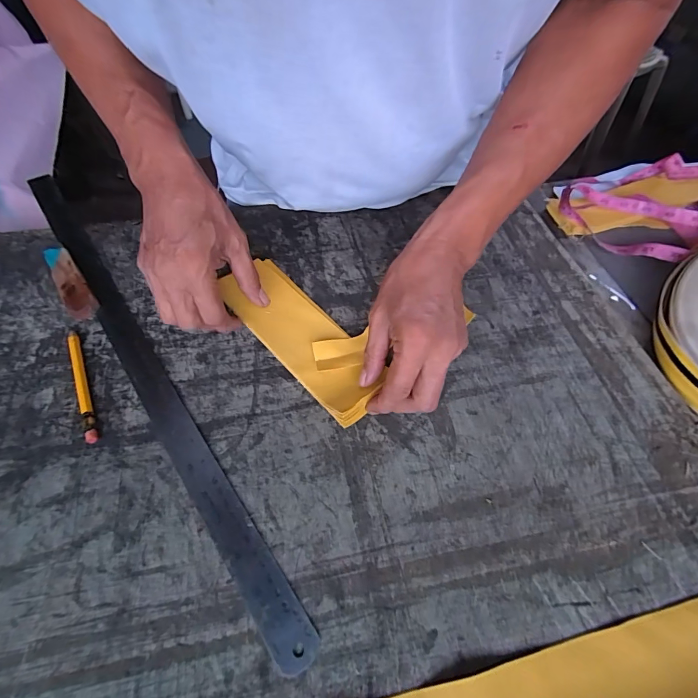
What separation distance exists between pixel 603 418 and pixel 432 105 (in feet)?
0.931

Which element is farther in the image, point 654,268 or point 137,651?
point 654,268

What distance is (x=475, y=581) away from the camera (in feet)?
0.863

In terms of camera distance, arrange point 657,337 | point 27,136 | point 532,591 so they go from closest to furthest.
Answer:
point 532,591, point 657,337, point 27,136

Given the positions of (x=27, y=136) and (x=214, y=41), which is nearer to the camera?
(x=214, y=41)

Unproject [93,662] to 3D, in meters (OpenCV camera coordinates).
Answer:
(-0.158, 0.193, 0.228)

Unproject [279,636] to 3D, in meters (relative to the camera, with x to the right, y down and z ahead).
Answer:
(-0.044, 0.180, 0.239)

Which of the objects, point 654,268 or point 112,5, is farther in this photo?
point 654,268

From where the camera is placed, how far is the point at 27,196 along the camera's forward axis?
3.022ft

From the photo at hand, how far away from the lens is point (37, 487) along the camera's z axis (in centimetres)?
28.2

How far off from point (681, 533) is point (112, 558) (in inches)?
15.75

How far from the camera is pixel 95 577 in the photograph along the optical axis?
252mm

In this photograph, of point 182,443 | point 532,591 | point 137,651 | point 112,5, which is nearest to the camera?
point 112,5

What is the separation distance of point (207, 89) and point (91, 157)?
1.838 metres

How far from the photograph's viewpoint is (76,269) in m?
0.395

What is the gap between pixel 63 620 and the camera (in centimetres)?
23.9

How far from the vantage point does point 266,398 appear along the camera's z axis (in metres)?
0.329

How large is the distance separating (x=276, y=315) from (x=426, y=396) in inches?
6.53

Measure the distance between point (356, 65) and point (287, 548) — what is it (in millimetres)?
318

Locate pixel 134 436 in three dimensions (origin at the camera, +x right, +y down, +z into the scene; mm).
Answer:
(-178, 72, 307)

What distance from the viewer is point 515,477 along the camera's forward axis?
0.301m

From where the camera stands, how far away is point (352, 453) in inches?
12.06

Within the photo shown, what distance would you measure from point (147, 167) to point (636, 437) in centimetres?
44.1
